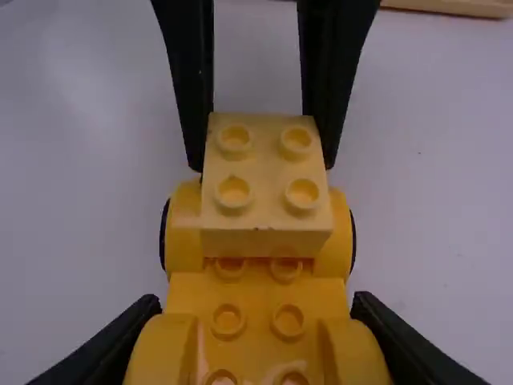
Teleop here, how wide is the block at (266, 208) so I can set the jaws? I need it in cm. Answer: 3.2 centimeters.
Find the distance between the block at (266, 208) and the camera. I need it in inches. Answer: 3.1 inches.
